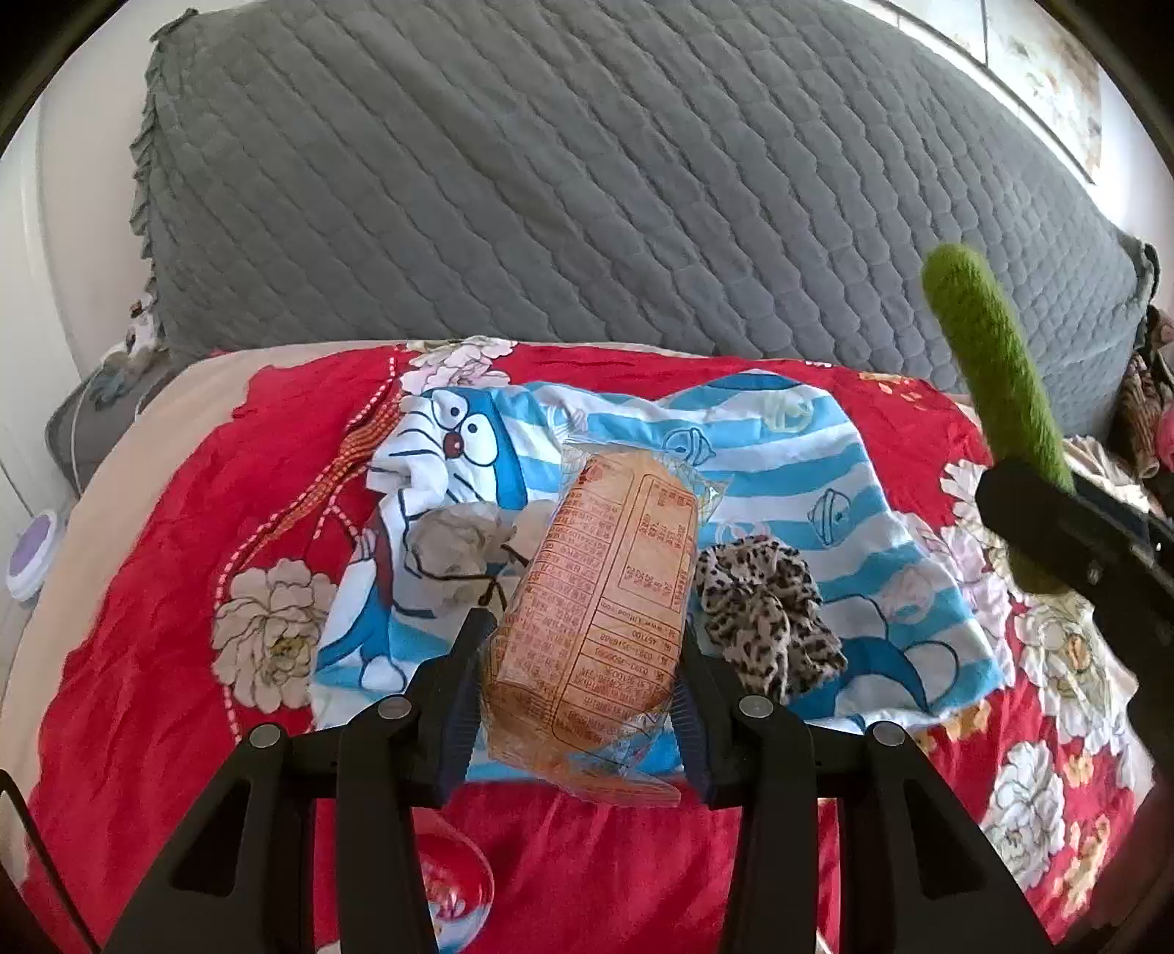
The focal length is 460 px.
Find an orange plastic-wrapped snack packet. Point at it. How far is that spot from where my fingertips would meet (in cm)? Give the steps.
Where the fingertips would meet: at (579, 620), depth ≈ 13.1 cm
Orange plastic-wrapped snack packet: at (585, 647), depth ≈ 9.4 cm
Forward = object depth − fingertip depth = 9.4 − 13.1 = -3.7 cm
Right of the fingertips ≈ 0.1 cm
Down from the fingertips ≈ -0.4 cm
Total distance = √(forward² + right² + down²) = √((-3.7)² + 0.1² + (-0.4)²) = 3.7 cm
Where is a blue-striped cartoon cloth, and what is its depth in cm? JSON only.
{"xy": [789, 455], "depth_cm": 29.5}
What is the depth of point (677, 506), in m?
0.119
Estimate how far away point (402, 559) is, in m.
0.217
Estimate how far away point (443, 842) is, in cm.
14.1
